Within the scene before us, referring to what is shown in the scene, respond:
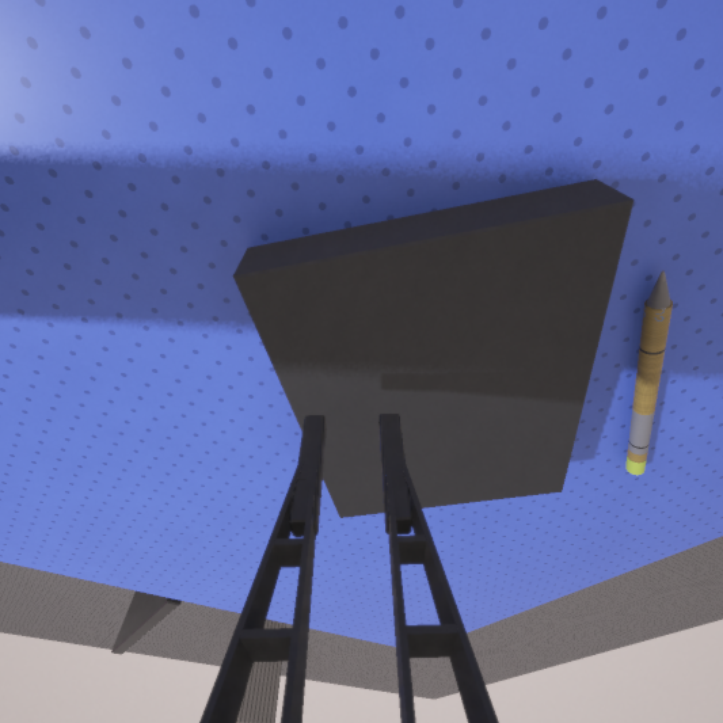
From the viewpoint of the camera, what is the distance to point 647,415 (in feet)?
0.628

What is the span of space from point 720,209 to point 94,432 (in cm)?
29.3

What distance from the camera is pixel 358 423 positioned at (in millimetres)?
169

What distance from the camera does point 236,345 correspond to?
0.171m

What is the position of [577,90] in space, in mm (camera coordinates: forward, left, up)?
(115, -64, 80)

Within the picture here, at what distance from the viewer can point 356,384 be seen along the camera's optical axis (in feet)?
0.507

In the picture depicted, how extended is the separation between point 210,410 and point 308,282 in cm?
10.6

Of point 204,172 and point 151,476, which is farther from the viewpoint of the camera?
point 151,476

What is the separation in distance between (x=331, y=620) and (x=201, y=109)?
17.22 inches

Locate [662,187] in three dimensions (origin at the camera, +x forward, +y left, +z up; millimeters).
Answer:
(132, -103, 59)

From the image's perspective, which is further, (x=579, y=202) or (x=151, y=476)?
(x=151, y=476)

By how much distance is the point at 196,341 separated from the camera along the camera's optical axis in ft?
0.557

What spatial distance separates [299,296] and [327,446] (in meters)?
0.079

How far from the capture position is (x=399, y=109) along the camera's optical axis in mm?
117

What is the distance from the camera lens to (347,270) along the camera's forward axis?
0.124 meters

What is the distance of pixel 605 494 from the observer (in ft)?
0.829

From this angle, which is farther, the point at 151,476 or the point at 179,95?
the point at 151,476
